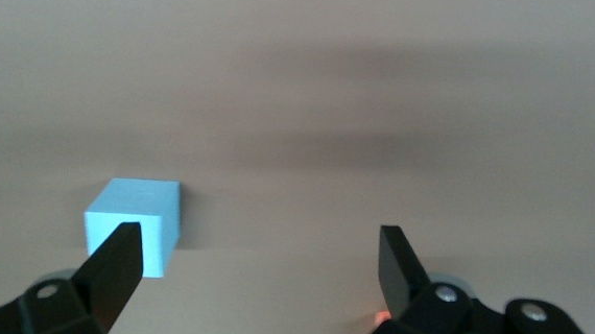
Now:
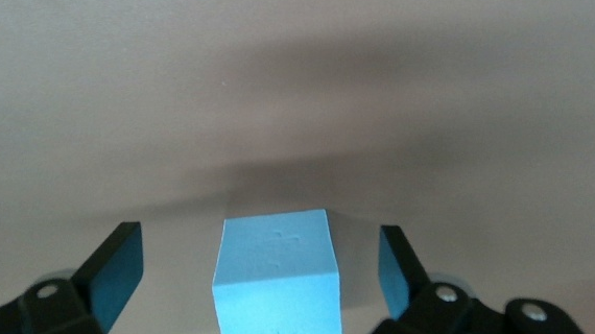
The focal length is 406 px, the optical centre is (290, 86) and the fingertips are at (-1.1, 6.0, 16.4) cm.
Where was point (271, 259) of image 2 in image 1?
[128, 203]
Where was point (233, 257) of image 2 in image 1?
[106, 198]
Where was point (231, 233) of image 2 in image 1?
[111, 186]
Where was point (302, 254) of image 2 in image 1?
[148, 203]
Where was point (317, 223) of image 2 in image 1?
[168, 189]
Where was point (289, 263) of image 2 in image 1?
[137, 207]
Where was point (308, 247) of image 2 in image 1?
[154, 201]
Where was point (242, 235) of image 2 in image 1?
[118, 188]
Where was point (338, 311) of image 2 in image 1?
[170, 247]
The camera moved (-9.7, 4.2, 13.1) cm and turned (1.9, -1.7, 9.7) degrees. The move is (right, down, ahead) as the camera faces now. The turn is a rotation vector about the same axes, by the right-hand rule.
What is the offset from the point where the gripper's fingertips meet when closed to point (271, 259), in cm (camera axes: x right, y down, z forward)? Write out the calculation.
Same point in image 1: (128, 203)
Lens distortion: small
Corrected for the turn = (128, 203) rotated by (-1.9, 1.7, -9.7) degrees = (163, 241)
Disparity in x = 163 - 271 = -108 px
Pixels from centre = 163 - 290 = -127 px
Depth = (focal length * move right - pixels from centre * move ahead) / disparity = (406 * (-9.7) - (-127) * 13.1) / (-108) = (-3938.2 - (-1663.7)) / (-108) = -2274.5 / (-108) = 21.1 cm
Right of the camera = (x - centre x) * depth / focal length = (271 - 290) * 21.1 / 406 = -1.0 cm
Down from the camera = (y - centre y) * depth / focal length = (259 - 86) * 21.1 / 406 = 9.0 cm
From the fingertips = (right, down, depth) - fingertips = (-1.0, 9.0, 21.1) - (-1.1, 6.0, 16.4) = (0.1, 3.0, 4.7) cm
Between the fingers? no
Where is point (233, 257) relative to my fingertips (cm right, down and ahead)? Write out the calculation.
Same point in image 1: (106, 198)
Lens distortion: small
Corrected for the turn = (106, 198) rotated by (-1.9, 1.7, -9.7) degrees = (141, 240)
Disparity in x = 141 - 233 = -92 px
Pixels from centre = 141 - 290 = -149 px
Depth = (focal length * move right - pixels from centre * move ahead) / disparity = (406 * (-9.7) - (-149) * 13.1) / (-92) = (-3938.2 - (-1951.9)) / (-92) = -1986.3 / (-92) = 21.6 cm
Right of the camera = (x - centre x) * depth / focal length = (233 - 290) * 21.6 / 406 = -3.0 cm
Down from the camera = (y - centre y) * depth / focal length = (257 - 86) * 21.6 / 406 = 9.1 cm
From the fingertips = (right, down, depth) - fingertips = (-3.0, 9.1, 21.6) - (-1.1, 6.0, 16.4) = (-1.9, 3.1, 5.2) cm
Between the fingers? no
